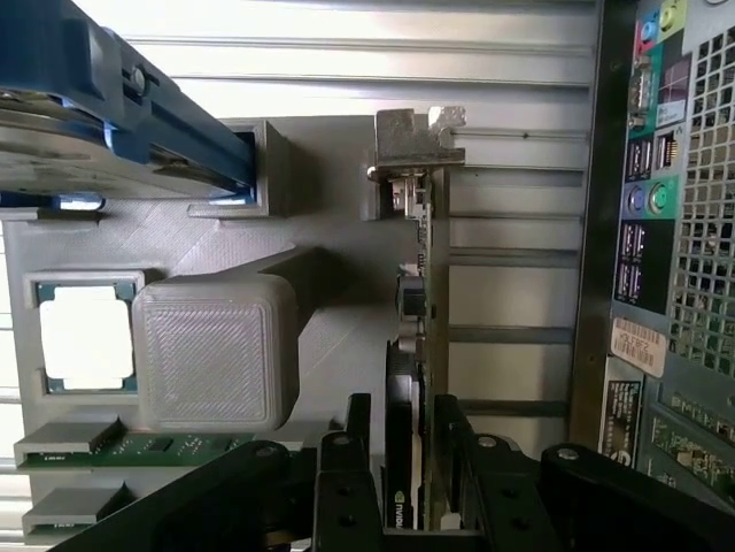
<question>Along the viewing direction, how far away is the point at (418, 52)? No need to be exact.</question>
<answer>about 21 cm</answer>
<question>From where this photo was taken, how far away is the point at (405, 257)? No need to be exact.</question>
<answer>about 22 cm</answer>
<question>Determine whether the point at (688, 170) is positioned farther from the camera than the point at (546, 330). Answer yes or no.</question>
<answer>no</answer>
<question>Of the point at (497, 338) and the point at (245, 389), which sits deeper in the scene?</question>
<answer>the point at (497, 338)</answer>
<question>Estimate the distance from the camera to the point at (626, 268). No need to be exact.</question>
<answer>about 20 cm</answer>
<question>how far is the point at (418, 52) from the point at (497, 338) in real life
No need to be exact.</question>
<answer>about 15 cm</answer>
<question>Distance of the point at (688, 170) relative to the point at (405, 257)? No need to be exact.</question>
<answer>about 12 cm</answer>
